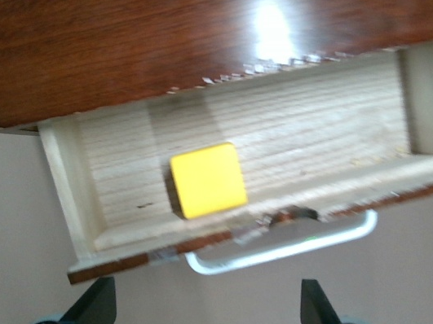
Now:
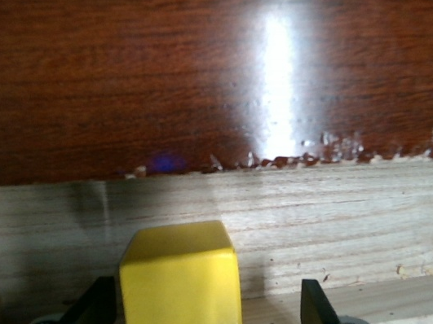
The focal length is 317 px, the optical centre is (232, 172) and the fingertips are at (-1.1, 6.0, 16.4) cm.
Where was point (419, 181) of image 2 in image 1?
[355, 98]
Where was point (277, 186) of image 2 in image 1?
[259, 116]
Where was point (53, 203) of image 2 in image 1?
[123, 145]
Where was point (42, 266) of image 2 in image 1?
[122, 185]
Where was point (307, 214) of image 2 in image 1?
[281, 131]
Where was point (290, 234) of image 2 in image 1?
[273, 145]
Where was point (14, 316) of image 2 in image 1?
[111, 219]
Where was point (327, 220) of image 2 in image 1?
[296, 133]
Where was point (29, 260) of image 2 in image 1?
[114, 182]
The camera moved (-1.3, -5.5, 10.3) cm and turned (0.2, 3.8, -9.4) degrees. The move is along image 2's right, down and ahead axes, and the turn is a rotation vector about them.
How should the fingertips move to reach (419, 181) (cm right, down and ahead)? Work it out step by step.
In image 1: (355, 98)
Lens distortion: small
With the camera's turn undone = (355, 98) rotated by (-0.2, -3.8, 9.4) degrees = (341, 120)
Parallax in x = 341 - 419 = -78 px
Pixels from centre = 341 - 232 = 109 px
Depth = (focal length * move right - pixels from centre * move ahead) / parallax = (317 * (-1.3) - 109 * 10.3) / (-78) = (-412.1 - 1122.7) / (-78) = -1534.8 / (-78) = 19.7 cm
Right of the camera = (x - centre x) * depth / focal length = (419 - 232) * 19.7 / 317 = 11.6 cm
Down from the camera = (y - centre y) * depth / focal length = (181 - 172) * 19.7 / 317 = 0.6 cm
From the fingertips = (right, down, depth) - fingertips = (11.6, 0.6, 19.7) - (-1.1, 6.0, 16.4) = (12.7, -5.4, 3.3) cm
Between the fingers? no
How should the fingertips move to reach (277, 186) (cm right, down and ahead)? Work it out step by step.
In image 1: (259, 116)
Lens distortion: small
With the camera's turn undone = (259, 116) rotated by (-0.2, -3.8, 9.4) degrees = (247, 121)
Parallax in y = 121 - 186 = -65 px
Pixels from centre = 121 - 172 = -51 px
Depth = (focal length * move down - pixels from centre * move ahead) / parallax = (317 * (-5.5) - (-51) * 10.3) / (-65) = (-1743.5 - (-525.3)) / (-65) = -1218.2 / (-65) = 18.7 cm
Right of the camera = (x - centre x) * depth / focal length = (277 - 232) * 18.7 / 317 = 2.7 cm
Down from the camera = (y - centre y) * depth / focal length = (186 - 172) * 18.7 / 317 = 0.8 cm
From the fingertips = (right, down, depth) - fingertips = (2.7, 0.8, 18.7) - (-1.1, 6.0, 16.4) = (3.8, -5.2, 2.3) cm
Between the fingers? no
